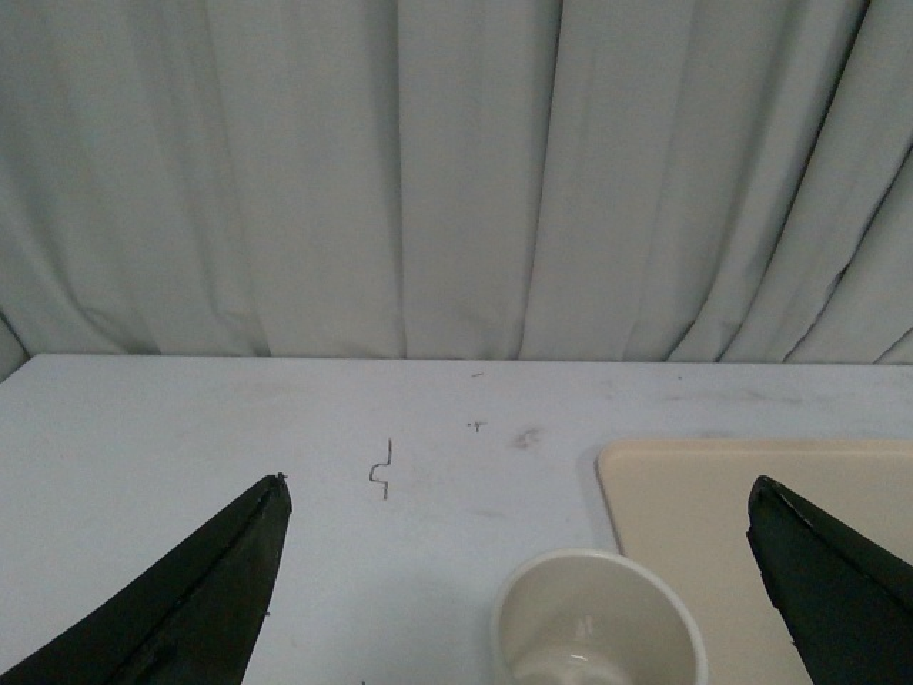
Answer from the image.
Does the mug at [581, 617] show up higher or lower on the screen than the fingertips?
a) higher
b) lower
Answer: b
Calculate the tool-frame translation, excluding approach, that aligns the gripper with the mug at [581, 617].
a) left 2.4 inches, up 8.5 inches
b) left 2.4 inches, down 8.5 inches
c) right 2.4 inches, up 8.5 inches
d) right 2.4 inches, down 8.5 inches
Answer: d
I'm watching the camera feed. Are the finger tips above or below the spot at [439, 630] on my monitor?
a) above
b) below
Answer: a
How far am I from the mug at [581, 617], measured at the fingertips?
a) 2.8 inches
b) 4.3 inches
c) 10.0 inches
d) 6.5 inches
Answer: c
